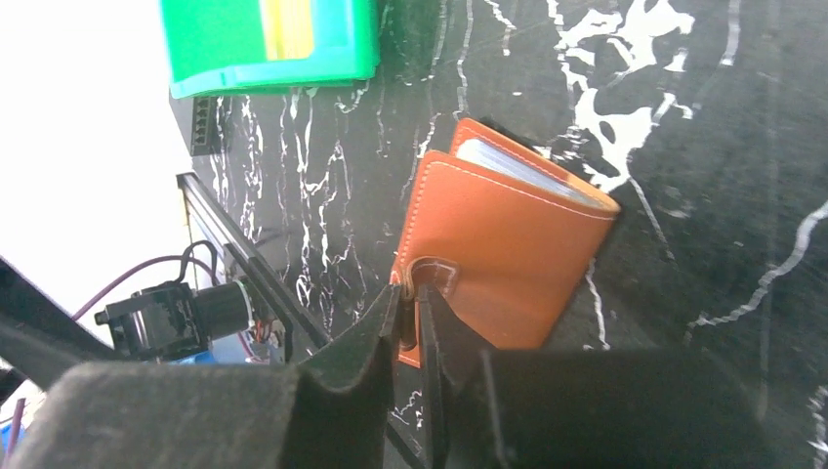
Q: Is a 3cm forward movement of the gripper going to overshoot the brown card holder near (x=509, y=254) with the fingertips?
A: Yes
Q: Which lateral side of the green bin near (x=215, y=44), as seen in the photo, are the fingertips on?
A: right
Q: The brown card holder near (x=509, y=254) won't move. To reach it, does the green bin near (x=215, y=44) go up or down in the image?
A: down
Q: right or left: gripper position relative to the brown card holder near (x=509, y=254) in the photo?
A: left
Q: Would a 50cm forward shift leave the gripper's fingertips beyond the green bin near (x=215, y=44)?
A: Yes
